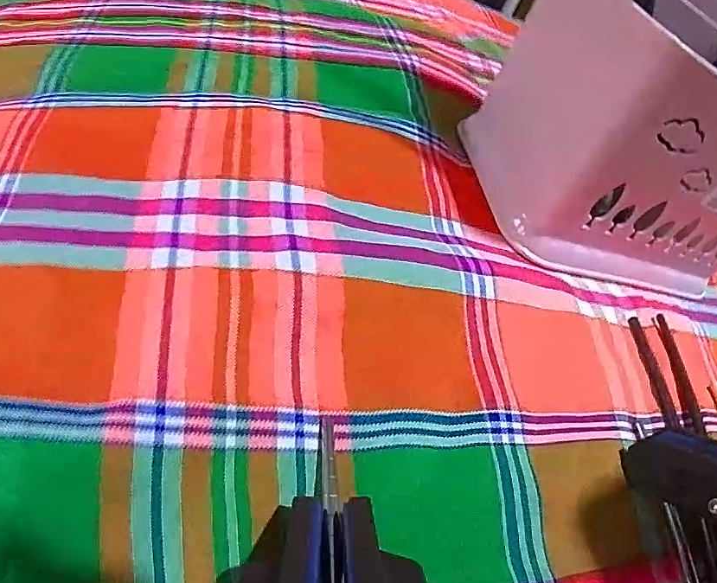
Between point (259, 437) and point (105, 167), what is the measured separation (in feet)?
0.358

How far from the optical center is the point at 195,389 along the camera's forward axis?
129 mm

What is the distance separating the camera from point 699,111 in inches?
6.11

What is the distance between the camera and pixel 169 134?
185mm

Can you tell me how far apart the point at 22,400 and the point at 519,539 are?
0.454 ft

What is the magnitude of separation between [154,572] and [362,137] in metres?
0.179

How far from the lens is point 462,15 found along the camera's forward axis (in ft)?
1.412

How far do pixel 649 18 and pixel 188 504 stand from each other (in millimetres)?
200

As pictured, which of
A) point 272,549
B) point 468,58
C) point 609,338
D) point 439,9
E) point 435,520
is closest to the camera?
point 272,549

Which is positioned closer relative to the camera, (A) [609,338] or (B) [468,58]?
(A) [609,338]

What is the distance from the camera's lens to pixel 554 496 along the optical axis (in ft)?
0.476

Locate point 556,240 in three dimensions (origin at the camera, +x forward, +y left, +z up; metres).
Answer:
(0.213, -0.083, 0.023)

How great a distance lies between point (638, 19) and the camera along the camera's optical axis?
0.478 feet

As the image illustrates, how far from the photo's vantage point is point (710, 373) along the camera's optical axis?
21.4 centimetres

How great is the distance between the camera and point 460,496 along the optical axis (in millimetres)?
135

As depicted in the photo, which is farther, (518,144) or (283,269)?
(518,144)

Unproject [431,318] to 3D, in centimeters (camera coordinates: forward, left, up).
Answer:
(17.0, -2.3, -0.9)

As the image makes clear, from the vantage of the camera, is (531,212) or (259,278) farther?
(531,212)

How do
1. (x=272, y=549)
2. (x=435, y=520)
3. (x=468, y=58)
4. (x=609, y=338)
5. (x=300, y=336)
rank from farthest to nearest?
(x=468, y=58), (x=609, y=338), (x=300, y=336), (x=435, y=520), (x=272, y=549)

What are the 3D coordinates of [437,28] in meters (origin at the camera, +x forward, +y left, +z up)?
(0.348, -0.057, 0.192)

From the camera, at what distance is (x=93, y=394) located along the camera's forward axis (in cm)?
11.9

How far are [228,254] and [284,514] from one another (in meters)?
0.081

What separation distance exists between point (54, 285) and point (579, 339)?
0.181 m
